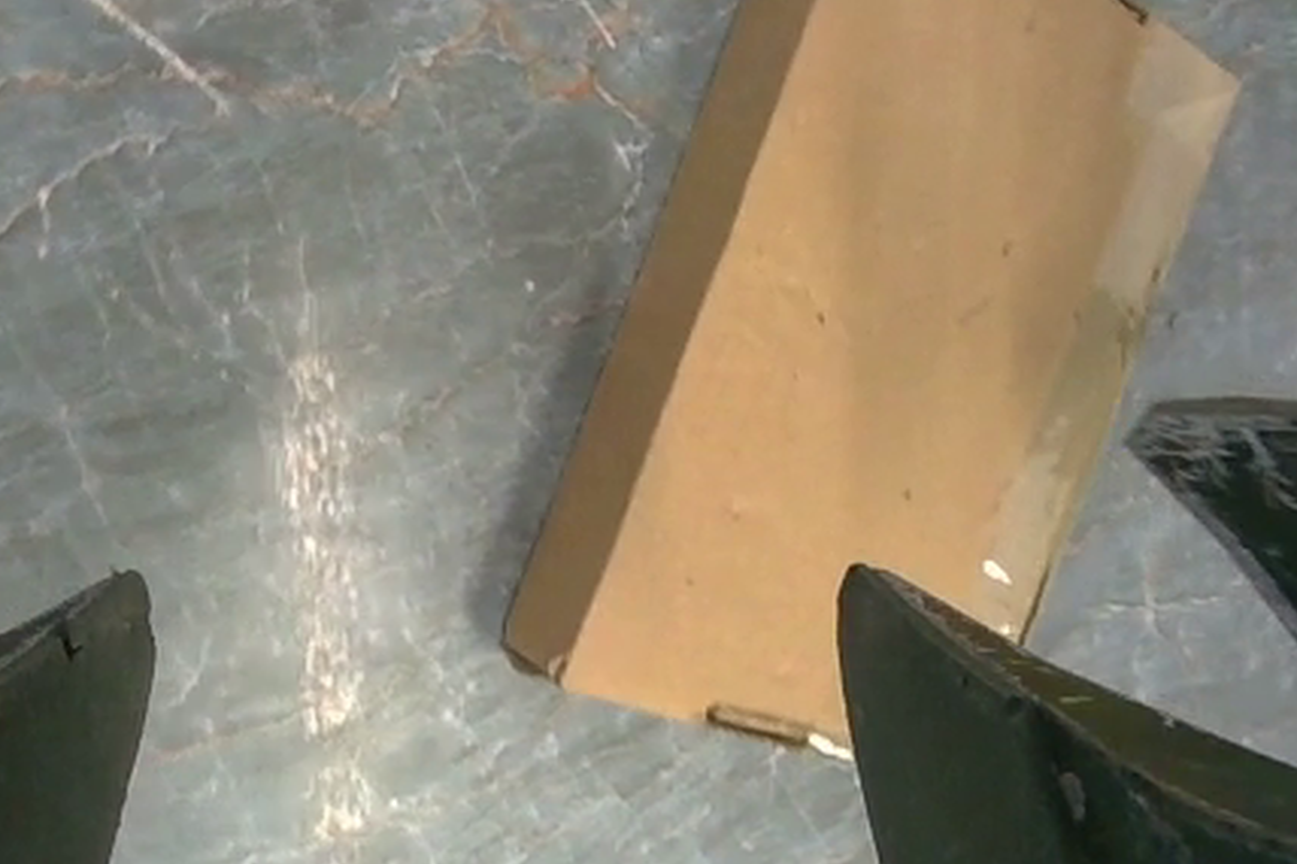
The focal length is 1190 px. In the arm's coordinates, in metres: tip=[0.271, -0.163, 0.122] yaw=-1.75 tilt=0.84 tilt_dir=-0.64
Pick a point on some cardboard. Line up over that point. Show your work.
Cardboard: at (946, 165)
Where the gripper would land: (262, 481)
Offset right in the image ≈ 0.151 m
Offset up in the image ≈ 0.067 m
Image right, in the arm's axes = (cos(yaw), sin(yaw)) = (cos(-1.75), sin(-1.75)) = (-0.178, -0.984)
Image up, in the arm's axes = (-sin(yaw), cos(yaw)) = (0.984, -0.178)
Move = offset right × image right + offset up × image up = 0.151 × (-0.178, -0.984) + 0.067 × (0.984, -0.178) = (0.039, -0.161) m
New position = tip + move = (0.271, -0.163) + (0.039, -0.161) = (0.310, -0.324) m
Distance to move = √(0.039² + (-0.161)²) = 0.166 m
Lined up before the move (within 0.02 m)? 0.166 ≥ 0.02, so no
